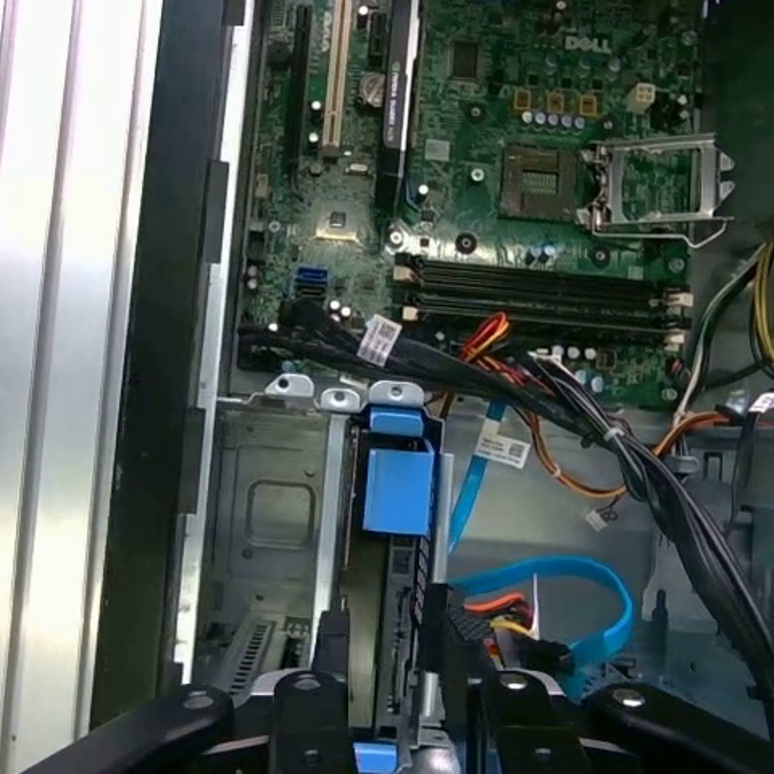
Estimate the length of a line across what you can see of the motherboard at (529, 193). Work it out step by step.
Real size ~ 24.7 cm
Edge pixels: (250, 172), (715, 208)
Size in the image = sqrt((715 - 250)**2 + (208 - 172)**2) = 466 px
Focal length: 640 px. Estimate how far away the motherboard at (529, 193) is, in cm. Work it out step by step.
Distance from the camera = focal length * real size / size in the image = 640 * 24.7 / 466 = 33.9 cm
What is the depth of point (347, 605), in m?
0.207
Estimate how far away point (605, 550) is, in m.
0.361
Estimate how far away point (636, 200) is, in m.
0.355
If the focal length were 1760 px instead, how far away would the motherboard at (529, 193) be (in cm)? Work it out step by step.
Distance from the camera = focal length * real size / size in the image = 1760 * 24.7 / 466 = 93.3 cm
